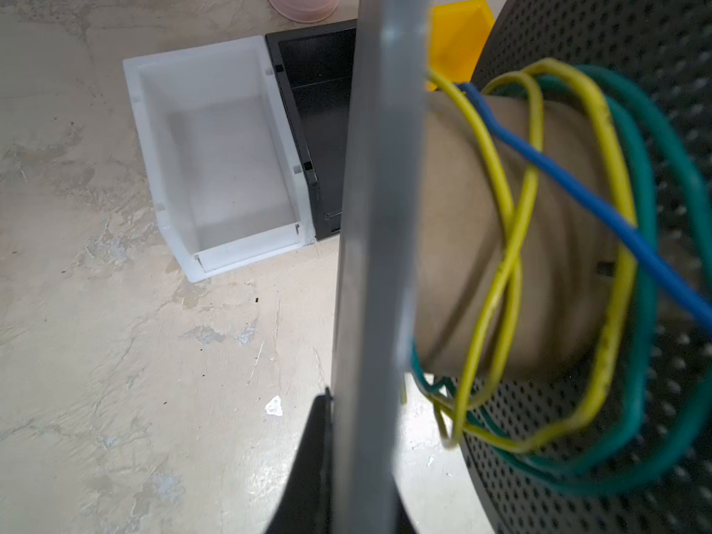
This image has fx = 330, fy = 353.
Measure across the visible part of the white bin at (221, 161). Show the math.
Actual span ≈ 12.0 cm
Edge pixels: (147, 173), (292, 140)
Apparent span = sqrt((292 - 147)^2 + (173 - 140)^2) = 149 px
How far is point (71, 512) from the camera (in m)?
0.288
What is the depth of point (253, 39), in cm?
30.7
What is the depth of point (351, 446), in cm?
4.9
